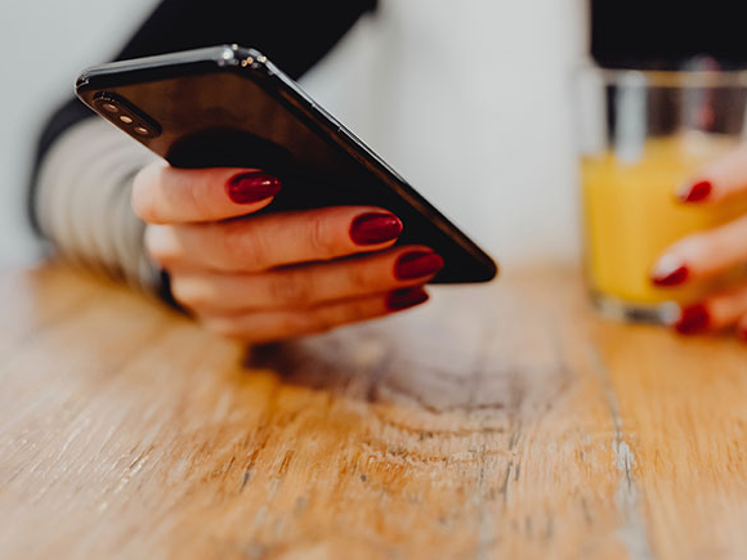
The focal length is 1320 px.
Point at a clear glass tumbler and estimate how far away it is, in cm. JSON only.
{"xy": [654, 168], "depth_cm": 50.3}
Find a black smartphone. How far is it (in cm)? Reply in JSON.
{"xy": [268, 138], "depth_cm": 37.4}
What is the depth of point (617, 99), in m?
0.50
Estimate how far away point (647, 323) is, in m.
0.50
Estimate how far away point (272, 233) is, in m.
0.42
